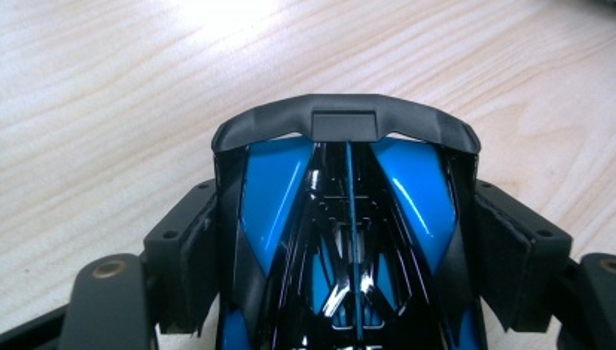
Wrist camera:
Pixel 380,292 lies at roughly 0.071 m from the camera.
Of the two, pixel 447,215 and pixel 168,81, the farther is pixel 168,81.
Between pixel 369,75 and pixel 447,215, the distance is 0.082 m.
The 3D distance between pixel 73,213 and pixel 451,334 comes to 0.121 m.
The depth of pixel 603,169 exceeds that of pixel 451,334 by 0.053 m.
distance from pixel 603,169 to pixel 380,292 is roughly 0.114 m
